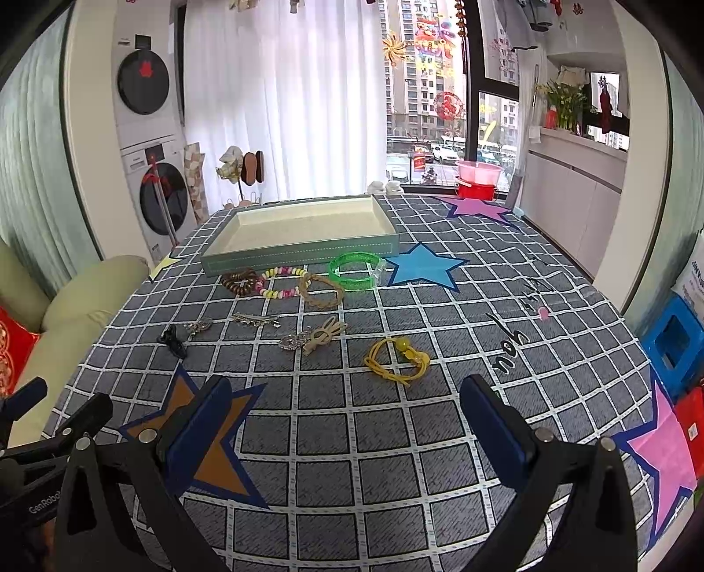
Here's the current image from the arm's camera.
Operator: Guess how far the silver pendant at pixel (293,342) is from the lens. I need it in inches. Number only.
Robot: 10.0
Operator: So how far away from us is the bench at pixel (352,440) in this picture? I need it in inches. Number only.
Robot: 6.9
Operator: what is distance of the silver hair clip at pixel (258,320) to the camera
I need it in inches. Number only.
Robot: 11.1
